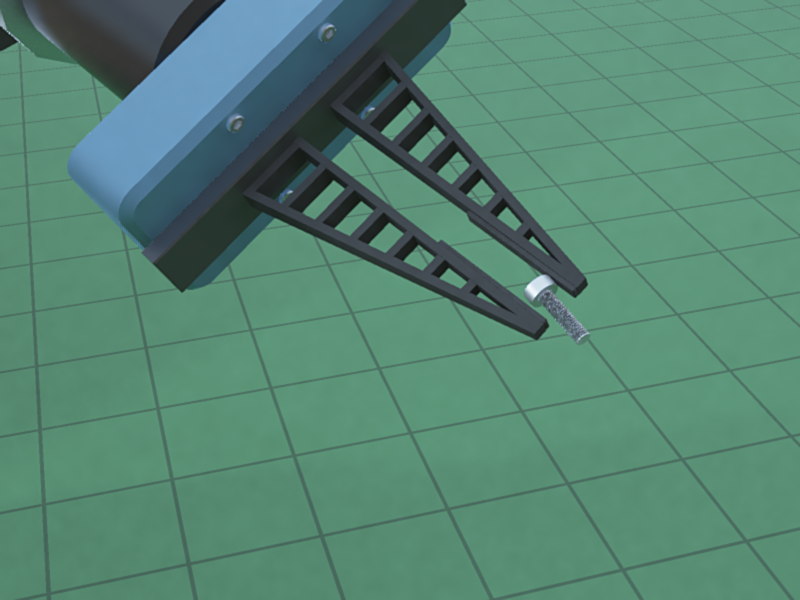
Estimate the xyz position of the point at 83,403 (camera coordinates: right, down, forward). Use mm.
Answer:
(-143, 47, 537)

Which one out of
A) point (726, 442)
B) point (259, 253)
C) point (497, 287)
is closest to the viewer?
point (497, 287)

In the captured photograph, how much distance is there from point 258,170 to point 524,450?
230 mm

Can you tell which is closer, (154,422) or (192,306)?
(154,422)

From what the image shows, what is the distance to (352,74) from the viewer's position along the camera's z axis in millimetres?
319

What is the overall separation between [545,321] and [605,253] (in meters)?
0.38

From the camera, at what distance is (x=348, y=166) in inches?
29.41

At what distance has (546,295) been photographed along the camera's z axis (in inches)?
11.04

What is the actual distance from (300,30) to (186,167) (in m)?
0.05

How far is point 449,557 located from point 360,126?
0.20m

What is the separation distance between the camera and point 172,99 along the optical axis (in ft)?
1.00

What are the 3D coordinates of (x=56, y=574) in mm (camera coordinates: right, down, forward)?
(-129, 103, 445)

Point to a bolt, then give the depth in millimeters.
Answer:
(546, 297), 281 millimeters

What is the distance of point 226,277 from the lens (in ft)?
2.07

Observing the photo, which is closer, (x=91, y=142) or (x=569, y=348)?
(x=91, y=142)

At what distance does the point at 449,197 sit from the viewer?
0.30m

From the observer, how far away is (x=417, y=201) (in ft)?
2.31

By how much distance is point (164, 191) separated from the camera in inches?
11.89
